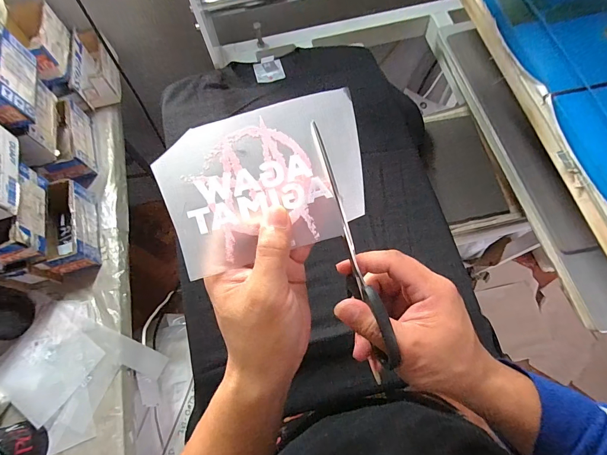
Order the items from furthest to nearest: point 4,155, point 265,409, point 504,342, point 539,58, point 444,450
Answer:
point 504,342 > point 4,155 > point 539,58 > point 444,450 > point 265,409

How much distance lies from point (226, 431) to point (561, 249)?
0.52 m

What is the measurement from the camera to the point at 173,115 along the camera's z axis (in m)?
0.60

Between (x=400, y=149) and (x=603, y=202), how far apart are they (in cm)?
26.6

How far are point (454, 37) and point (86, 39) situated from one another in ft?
2.69

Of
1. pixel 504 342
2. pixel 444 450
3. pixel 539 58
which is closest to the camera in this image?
pixel 444 450

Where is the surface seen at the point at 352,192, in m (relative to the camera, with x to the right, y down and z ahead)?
(0.037, -0.027, 0.252)

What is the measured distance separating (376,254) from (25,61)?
27.86 inches

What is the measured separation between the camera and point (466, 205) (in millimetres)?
774

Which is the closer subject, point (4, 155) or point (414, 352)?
point (414, 352)

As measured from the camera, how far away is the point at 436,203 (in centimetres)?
51.3

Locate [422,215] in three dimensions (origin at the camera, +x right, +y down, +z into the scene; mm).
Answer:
(181, -18, 500)

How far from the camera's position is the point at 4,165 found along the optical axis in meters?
0.51

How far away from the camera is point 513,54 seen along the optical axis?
1.533 feet

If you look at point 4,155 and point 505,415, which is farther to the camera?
point 4,155

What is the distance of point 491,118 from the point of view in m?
0.58

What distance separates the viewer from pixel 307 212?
23.2 cm

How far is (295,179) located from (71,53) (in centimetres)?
78.5

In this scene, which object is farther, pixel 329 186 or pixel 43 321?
pixel 43 321

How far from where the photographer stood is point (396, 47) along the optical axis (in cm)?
106.2

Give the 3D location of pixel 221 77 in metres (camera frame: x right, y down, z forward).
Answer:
(-0.158, -0.290, 0.634)

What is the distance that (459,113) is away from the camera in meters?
0.67

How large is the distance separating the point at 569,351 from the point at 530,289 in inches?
10.07
